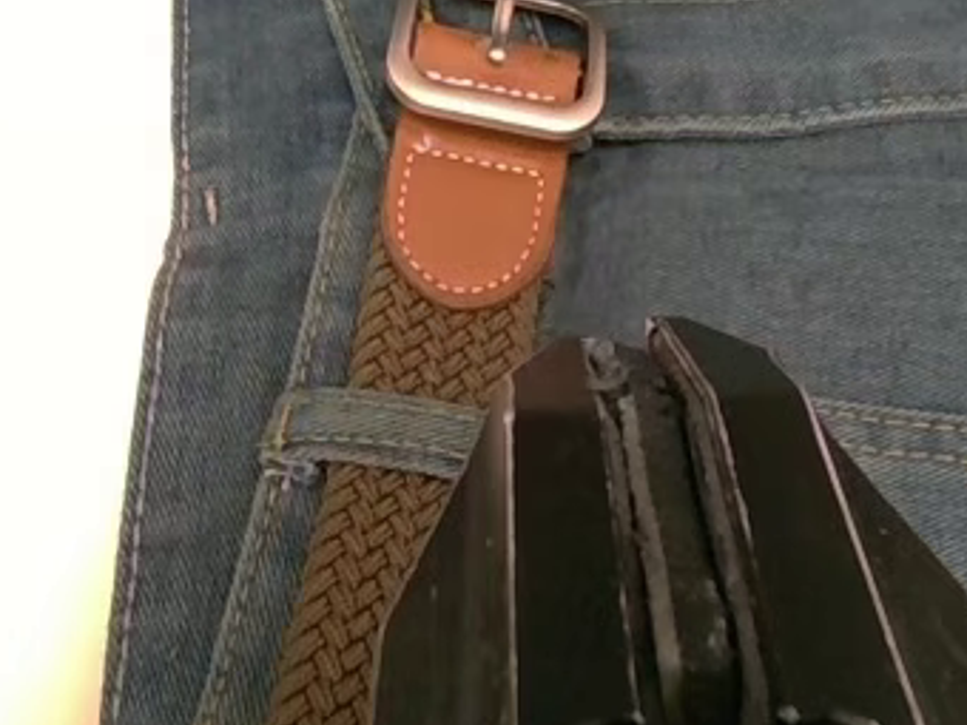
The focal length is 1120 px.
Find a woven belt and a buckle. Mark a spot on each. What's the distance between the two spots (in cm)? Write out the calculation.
Woven belt: pixel (501, 106), depth ≈ 14.8 cm
Buckle: pixel (564, 123), depth ≈ 14.9 cm
Difference in the image plane ≈ 0.9 cm
Depth difference = 14.9 - 14.8 = 0.1 cm
Straight-line distance = √(difference in the image plane² + depth difference²) = √(0.9² + 0.1²) = 0.9 cm
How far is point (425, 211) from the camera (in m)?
0.14
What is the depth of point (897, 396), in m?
0.15
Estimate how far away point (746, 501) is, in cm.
6.6
